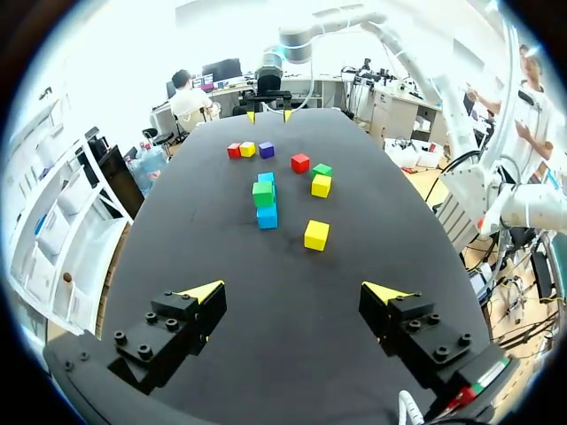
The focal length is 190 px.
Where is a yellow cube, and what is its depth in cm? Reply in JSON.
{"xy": [315, 235], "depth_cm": 26.4}
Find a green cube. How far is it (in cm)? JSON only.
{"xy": [262, 190], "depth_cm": 28.8}
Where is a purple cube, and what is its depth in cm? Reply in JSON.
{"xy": [267, 148], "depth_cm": 44.8}
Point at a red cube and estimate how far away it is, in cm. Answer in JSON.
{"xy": [299, 161], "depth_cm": 39.7}
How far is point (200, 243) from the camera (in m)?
0.294
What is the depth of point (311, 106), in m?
2.555
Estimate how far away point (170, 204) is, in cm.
36.6
